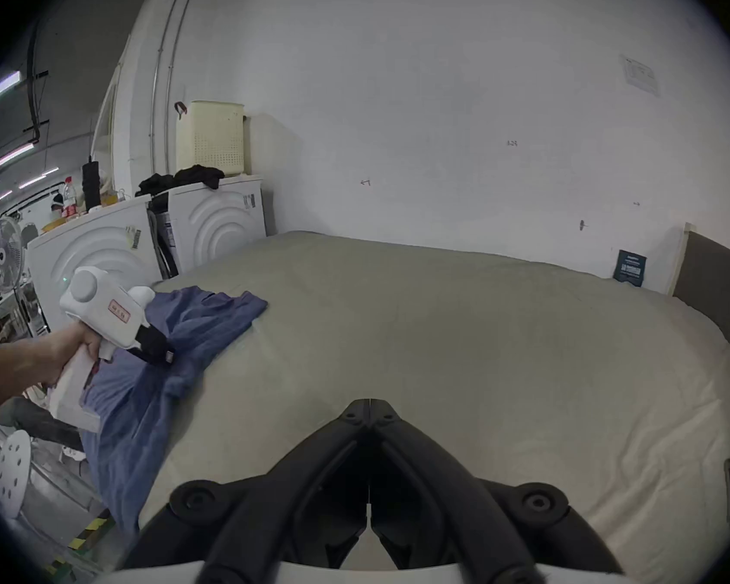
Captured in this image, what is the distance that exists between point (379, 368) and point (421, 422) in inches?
4.53

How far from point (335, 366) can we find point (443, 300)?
1.069 feet

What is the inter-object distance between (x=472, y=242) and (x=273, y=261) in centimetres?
83.7

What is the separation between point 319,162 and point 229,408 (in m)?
1.242

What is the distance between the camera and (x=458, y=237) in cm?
103.7

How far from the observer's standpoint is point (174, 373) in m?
0.318

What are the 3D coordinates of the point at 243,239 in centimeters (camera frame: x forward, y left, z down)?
(123.6, 66.9, -28.8)

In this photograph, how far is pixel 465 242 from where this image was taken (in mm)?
1031

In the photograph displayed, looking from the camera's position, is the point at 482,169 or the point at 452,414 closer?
the point at 452,414

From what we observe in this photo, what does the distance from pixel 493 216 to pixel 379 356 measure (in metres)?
0.860

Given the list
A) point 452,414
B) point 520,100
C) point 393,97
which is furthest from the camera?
point 393,97

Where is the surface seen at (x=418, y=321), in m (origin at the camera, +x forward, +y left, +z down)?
(0.491, -0.109, 0.061)

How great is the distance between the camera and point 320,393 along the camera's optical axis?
12.90 inches

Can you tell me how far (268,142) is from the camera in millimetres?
1274

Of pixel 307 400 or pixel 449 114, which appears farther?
pixel 449 114

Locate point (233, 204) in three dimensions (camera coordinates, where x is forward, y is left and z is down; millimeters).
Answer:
(1123, 688, -458)

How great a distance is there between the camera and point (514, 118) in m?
0.710

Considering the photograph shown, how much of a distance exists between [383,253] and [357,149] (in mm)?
568

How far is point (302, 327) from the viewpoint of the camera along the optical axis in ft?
1.568

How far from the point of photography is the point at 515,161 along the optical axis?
0.787m

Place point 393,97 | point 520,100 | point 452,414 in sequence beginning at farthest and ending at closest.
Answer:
point 393,97 > point 520,100 > point 452,414

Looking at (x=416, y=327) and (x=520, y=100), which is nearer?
(x=416, y=327)

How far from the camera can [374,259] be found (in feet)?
2.926
